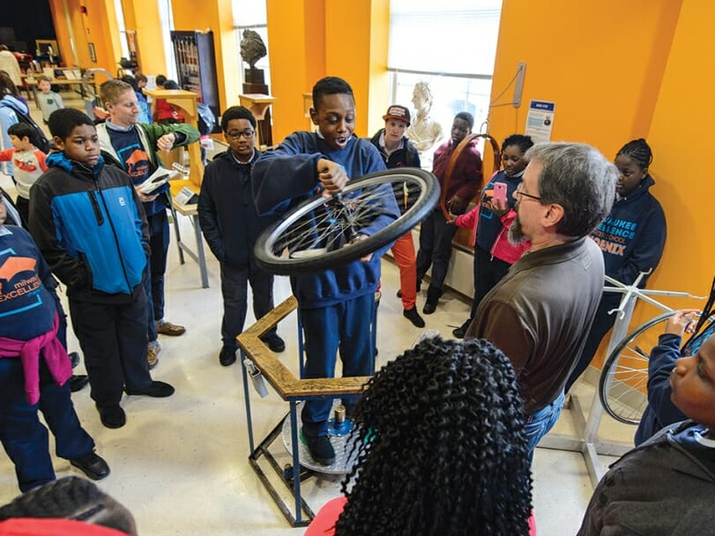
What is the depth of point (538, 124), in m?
2.95
